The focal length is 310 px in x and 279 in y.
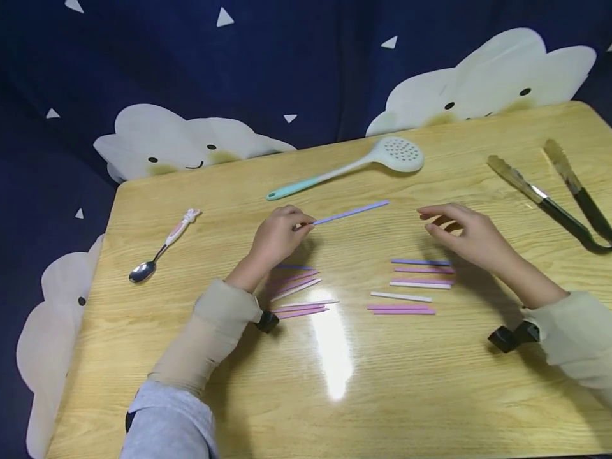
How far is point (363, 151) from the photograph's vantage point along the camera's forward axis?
2.098ft

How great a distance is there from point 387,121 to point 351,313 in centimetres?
43.1

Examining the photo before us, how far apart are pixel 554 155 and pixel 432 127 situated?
0.700ft

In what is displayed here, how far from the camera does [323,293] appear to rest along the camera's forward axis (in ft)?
1.597

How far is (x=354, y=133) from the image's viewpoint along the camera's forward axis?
642 mm

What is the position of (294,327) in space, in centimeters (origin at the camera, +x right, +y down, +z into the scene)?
(-1.8, 16.7, 46.7)

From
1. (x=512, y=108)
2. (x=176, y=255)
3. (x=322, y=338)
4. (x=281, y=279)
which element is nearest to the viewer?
(x=322, y=338)

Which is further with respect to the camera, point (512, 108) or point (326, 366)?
point (512, 108)

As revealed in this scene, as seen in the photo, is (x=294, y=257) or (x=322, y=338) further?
(x=294, y=257)

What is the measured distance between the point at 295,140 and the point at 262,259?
1.113ft

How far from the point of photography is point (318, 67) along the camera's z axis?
47.7 cm

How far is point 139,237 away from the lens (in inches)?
23.59

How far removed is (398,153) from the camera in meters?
0.574

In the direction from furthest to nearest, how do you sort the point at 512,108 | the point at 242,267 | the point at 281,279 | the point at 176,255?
the point at 512,108, the point at 176,255, the point at 281,279, the point at 242,267

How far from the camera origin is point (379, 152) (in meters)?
0.578

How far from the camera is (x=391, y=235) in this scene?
523mm

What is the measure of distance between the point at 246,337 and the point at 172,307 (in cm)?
14.8

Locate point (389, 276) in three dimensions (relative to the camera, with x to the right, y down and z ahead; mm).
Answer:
(131, 82, 489)

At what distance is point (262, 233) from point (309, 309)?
15.8 cm

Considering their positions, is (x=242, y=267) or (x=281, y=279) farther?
(x=281, y=279)

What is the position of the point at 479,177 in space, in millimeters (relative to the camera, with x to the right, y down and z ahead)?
(309, -103, 564)

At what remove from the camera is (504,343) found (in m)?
0.376

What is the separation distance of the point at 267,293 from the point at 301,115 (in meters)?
0.361
